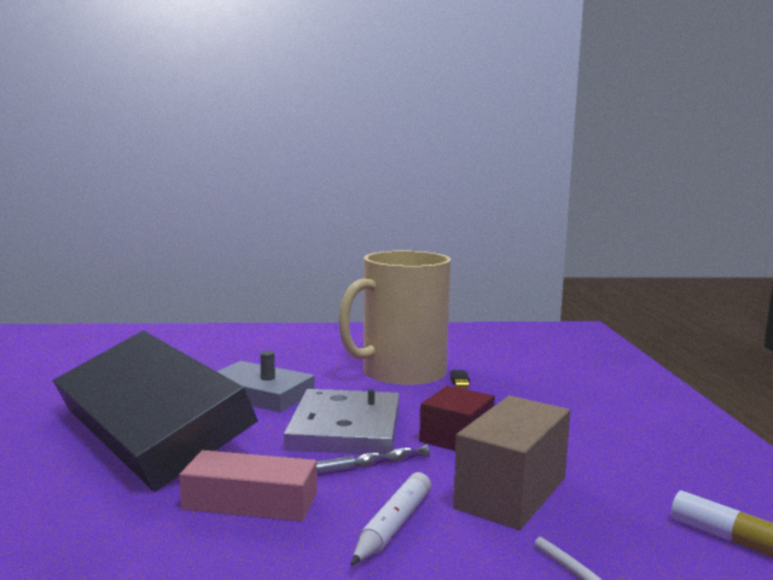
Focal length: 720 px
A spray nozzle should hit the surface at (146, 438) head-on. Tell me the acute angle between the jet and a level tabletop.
70°
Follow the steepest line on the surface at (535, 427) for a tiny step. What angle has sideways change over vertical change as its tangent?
90°
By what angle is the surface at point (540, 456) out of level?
90°
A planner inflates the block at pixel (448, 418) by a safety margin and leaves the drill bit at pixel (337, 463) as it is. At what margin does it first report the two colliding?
16 mm
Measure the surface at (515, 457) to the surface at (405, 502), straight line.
72 mm
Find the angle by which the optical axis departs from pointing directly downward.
77°
